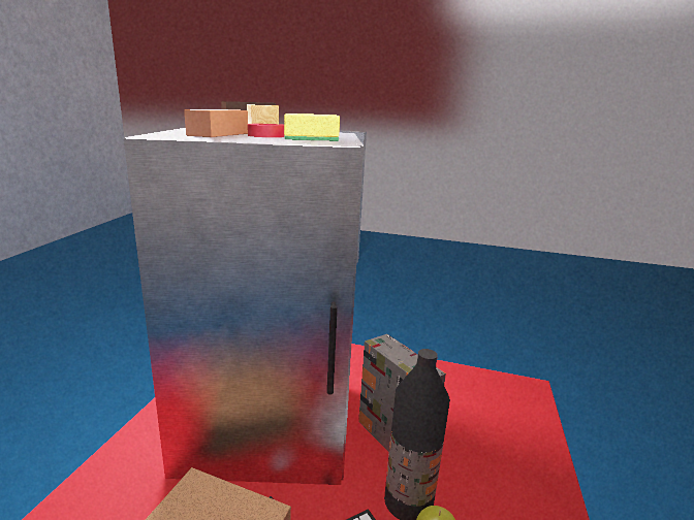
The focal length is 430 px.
Q1. If I drew a straight line from the block @ 215,123 to the bottle @ 416,439, how long would it be, in centimeters? Leave out the unit.
A1. 59.0

Q2. Answer this for the image: pixel 316,464 closer to the camera than the block @ 215,123? Write 1 for yes and 0 for no.
A2. 0

Q3. Work out how far the sponge @ 311,127 is from the camera's viewpoint. [centimeters] Leave out the unit.
A3. 66.8

Q4. Depth to the bottle @ 416,439, please. [centimeters] Leave out the unit.
A4. 69.2

